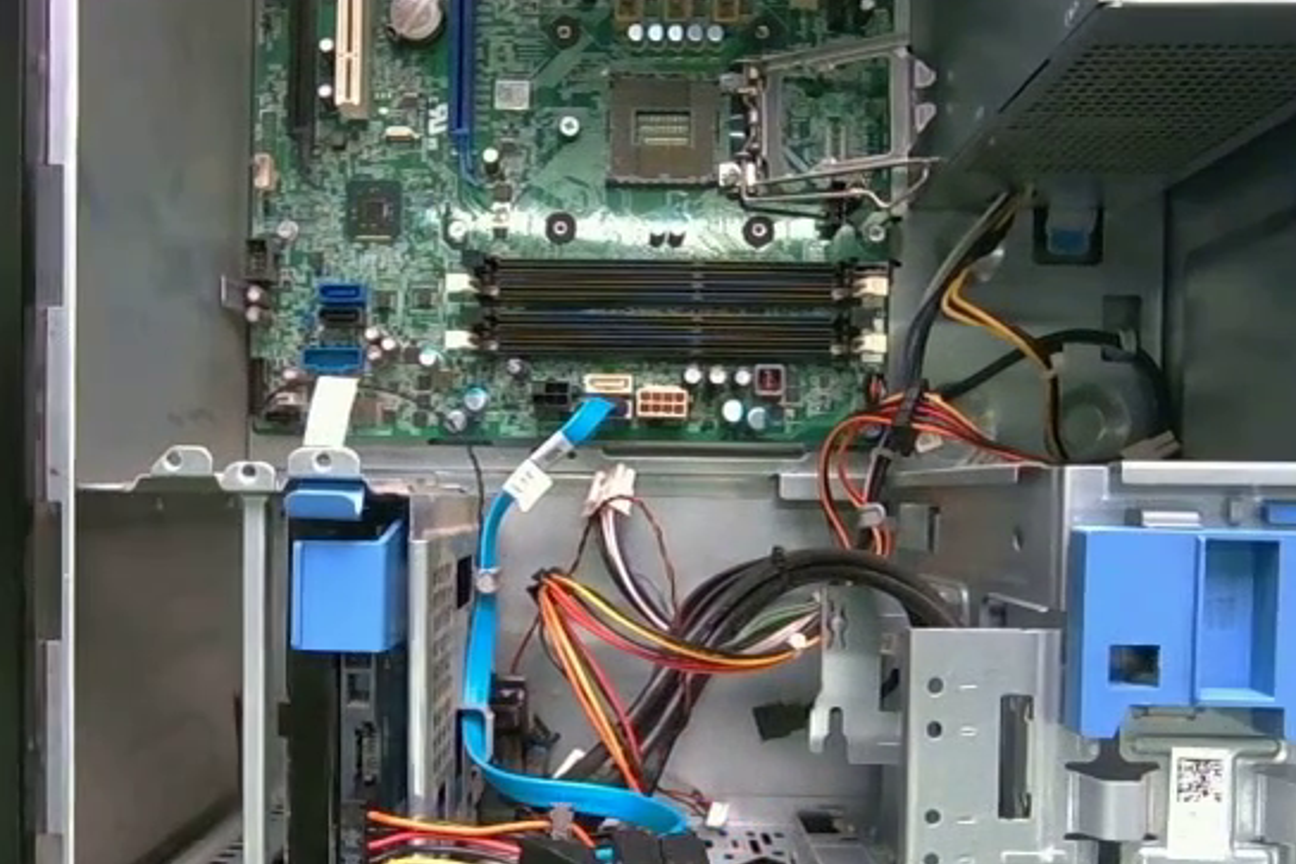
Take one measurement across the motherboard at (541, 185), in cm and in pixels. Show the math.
Physical size ≈ 24.5 cm
Opposite edges: (253, 185), (906, 185)
Apparent size = 906 - 253 = 653 px
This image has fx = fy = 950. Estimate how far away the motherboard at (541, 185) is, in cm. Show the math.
Distance = focal length * physical size / apparent size = 950 * 24.5 / 653 = 35.6 cm
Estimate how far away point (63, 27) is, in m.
0.214
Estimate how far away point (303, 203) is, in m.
0.364
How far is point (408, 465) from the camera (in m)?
0.369
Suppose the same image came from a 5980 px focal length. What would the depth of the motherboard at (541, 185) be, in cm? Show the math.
Distance = focal length * physical size / apparent size = 5980 * 24.5 / 653 = 224.4 cm
